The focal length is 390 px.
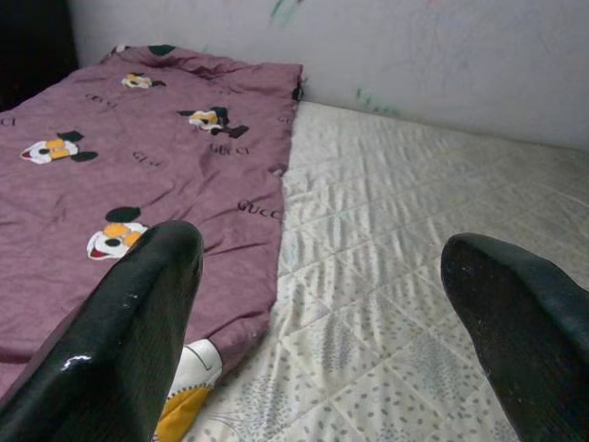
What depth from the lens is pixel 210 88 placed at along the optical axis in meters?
1.20

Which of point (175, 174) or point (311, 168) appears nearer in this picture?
point (175, 174)

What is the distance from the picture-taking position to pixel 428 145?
117.7cm

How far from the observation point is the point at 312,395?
1.509 feet

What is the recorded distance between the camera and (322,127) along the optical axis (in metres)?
1.16

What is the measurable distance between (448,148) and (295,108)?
0.50 meters

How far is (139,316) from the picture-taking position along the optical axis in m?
0.06

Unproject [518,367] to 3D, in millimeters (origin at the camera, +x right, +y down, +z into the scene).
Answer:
(42, 27, 70)

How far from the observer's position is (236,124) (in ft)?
3.38

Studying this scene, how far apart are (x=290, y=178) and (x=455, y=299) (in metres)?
0.78

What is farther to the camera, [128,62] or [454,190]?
[128,62]

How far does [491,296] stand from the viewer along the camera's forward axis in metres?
0.08

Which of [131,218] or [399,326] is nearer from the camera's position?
[399,326]

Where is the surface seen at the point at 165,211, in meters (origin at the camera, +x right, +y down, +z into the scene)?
(-0.232, -0.017, 0.697)

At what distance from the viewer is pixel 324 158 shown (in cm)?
98.4

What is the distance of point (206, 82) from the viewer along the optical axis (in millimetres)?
1233

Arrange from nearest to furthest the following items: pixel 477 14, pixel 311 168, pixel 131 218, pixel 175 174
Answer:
pixel 131 218 < pixel 175 174 < pixel 311 168 < pixel 477 14

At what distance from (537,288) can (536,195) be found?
1125 mm

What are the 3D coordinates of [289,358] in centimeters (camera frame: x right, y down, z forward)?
(-0.7, 17.8, 49.6)

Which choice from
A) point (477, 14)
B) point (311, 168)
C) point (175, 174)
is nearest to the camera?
point (175, 174)

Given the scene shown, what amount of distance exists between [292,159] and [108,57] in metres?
0.80

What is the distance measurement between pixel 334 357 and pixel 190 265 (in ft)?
1.49

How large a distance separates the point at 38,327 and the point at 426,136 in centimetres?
113.8
